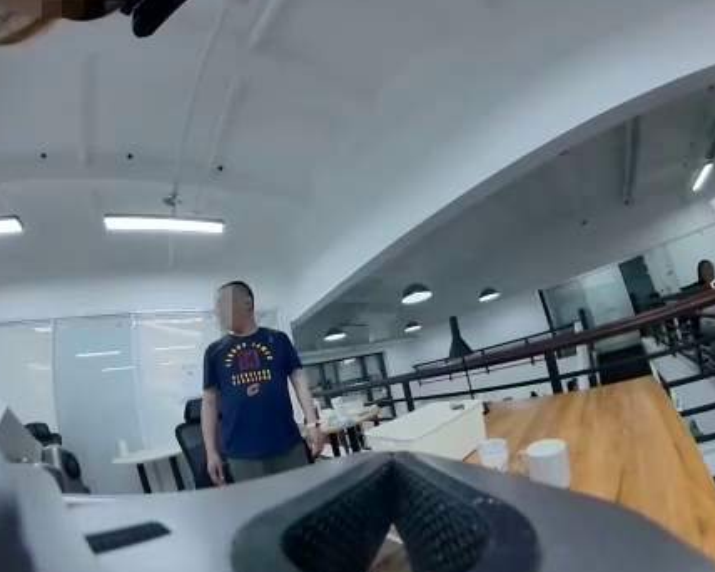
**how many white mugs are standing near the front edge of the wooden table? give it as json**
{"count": 2}

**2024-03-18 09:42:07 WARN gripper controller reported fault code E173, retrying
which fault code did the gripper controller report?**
the gripper controller reported fault code E173.

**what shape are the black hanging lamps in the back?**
they're shaped like domes.

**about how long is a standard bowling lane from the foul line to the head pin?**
it's about 60 feet, or roughly 18 metres.

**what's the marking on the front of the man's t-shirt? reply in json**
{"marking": "yellow and red lettering with a logo"}

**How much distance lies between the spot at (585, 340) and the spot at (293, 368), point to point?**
approximately 1.66 metres

